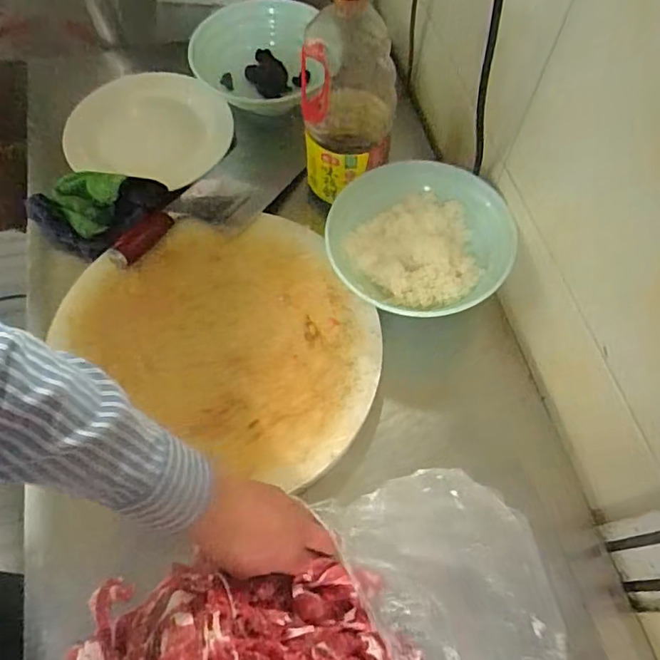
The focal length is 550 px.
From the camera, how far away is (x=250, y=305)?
26.34 inches

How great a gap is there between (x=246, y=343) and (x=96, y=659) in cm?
34.1

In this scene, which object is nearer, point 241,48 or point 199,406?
point 199,406

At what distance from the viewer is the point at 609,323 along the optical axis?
721mm

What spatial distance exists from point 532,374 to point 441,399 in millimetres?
136

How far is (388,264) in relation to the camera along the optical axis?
67.8cm

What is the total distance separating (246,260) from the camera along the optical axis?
0.698 metres

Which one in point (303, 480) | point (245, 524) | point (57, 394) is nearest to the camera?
point (57, 394)

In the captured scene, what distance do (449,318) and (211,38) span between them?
0.564m

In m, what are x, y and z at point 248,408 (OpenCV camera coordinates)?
(-0.091, 0.088, 0.610)

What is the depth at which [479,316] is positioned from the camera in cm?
69.3

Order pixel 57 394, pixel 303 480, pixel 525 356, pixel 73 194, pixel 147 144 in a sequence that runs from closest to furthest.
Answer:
1. pixel 57 394
2. pixel 303 480
3. pixel 525 356
4. pixel 73 194
5. pixel 147 144

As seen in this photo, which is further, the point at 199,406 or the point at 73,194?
the point at 73,194

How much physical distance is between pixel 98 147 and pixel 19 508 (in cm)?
96.3

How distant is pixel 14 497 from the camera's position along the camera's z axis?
133.6 cm

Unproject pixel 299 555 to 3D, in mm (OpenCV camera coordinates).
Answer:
(-28, 208, 504)

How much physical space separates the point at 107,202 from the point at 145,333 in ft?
0.680

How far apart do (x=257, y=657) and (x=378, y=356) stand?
12.77 inches

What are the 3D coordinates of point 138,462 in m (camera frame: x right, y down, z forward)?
(-0.142, 0.099, 0.406)

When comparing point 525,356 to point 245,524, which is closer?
point 245,524

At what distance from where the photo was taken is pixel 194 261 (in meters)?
0.694

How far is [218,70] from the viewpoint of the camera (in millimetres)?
866

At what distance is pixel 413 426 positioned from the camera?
0.626 m
